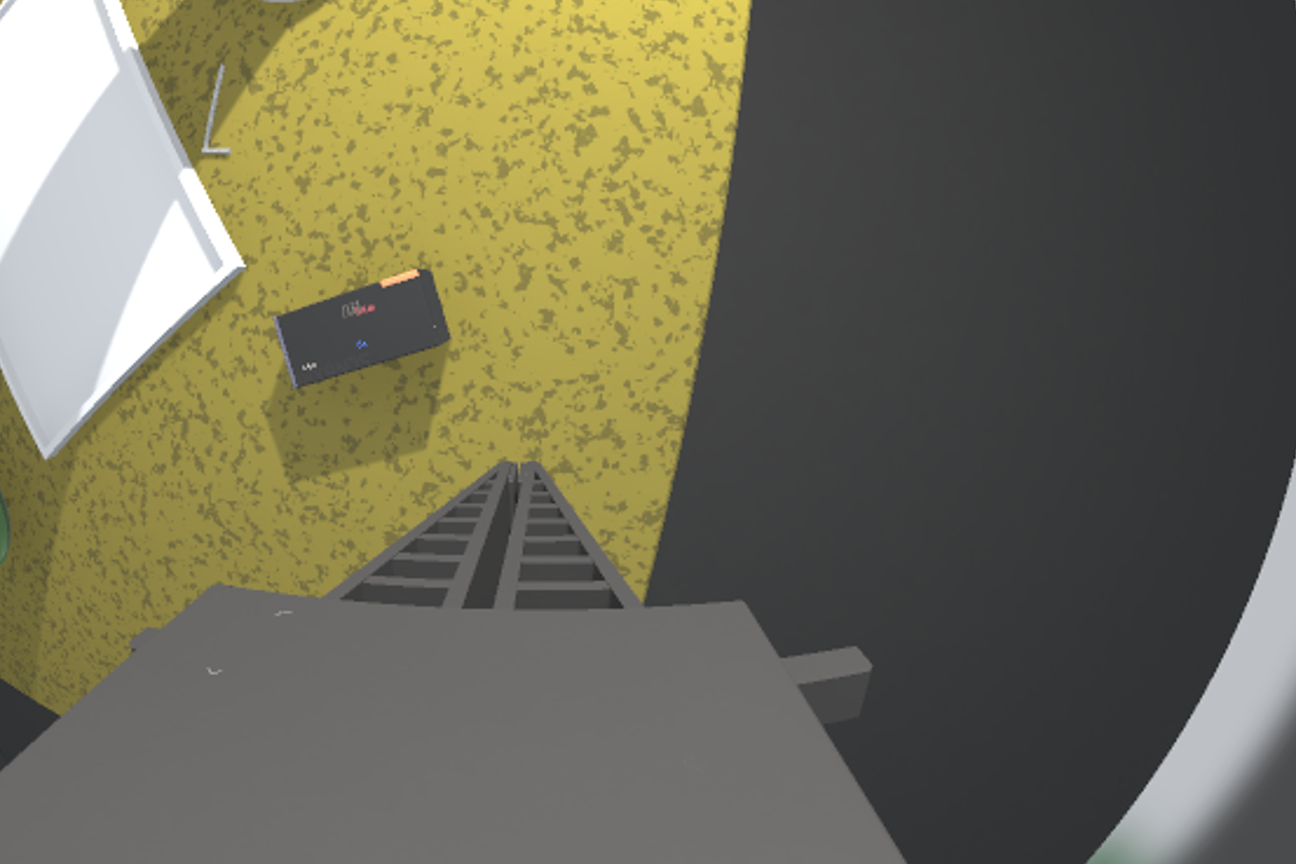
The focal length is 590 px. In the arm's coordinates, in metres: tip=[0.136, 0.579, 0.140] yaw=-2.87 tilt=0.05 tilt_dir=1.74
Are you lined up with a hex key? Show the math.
Hex key: at (209, 125)
Spot straight below the gripper: (537, 392)
Gap right in the picture ≈ -0.178 m
Gap up in the picture ≈ 0.145 m
Picture right, in the arm's axes = (cos(yaw), sin(yaw)) = (cos(-2.87), sin(-2.87)) = (-0.963, -0.268)
Picture up, in the arm's axes = (-sin(yaw), cos(yaw)) = (0.268, -0.963)
Move = gap right × picture right + gap up × picture up = -0.178 × (-0.963, -0.268) + 0.145 × (0.268, -0.963) = (0.210, -0.092) m
Target = tip + move = (0.136, 0.579) + (0.210, -0.092) = (0.346, 0.487) m
Length of the move = √(0.210² + (-0.092)²) = 0.229 m
Lined up (within 0.02 m)? 0.229 ≥ 0.02, so no
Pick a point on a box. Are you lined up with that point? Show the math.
Box: at (362, 328)
Spot straight below the gripper: (537, 392)
Gap right in the picture ≈ -0.076 m
Gap up in the picture ≈ 0.035 m
Picture right, in the arm's axes = (cos(yaw), sin(yaw)) = (cos(-2.87), sin(-2.87)) = (-0.963, -0.268)
Picture up, in the arm's axes = (-sin(yaw), cos(yaw)) = (0.268, -0.963)
Move = gap right × picture right + gap up × picture up = -0.076 × (-0.963, -0.268) + 0.035 × (0.268, -0.963) = (0.083, -0.013) m
Target = tip + move = (0.136, 0.579) + (0.083, -0.013) = (0.219, 0.566) m
Length of the move = √(0.083² + (-0.013)²) = 0.084 m
Lined up (within 0.02 m)? 0.084 ≥ 0.02, so no
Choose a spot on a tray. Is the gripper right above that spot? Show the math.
Tray: at (71, 193)
Spot straight below the gripper: (537, 392)
Gap right in the picture ≈ -0.289 m
Gap up in the picture ≈ 0.121 m
Picture right, in the arm's axes = (cos(yaw), sin(yaw)) = (cos(-2.87), sin(-2.87)) = (-0.963, -0.268)
Picture up, in the arm's axes = (-sin(yaw), cos(yaw)) = (0.268, -0.963)
Move = gap right × picture right + gap up × picture up = -0.289 × (-0.963, -0.268) + 0.121 × (0.268, -0.963) = (0.311, -0.039) m
Target = tip + move = (0.136, 0.579) + (0.311, -0.039) = (0.447, 0.540) m
Length of the move = √(0.311² + (-0.039)²) = 0.313 m
Lined up (within 0.02 m)? 0.313 ≥ 0.02, so no
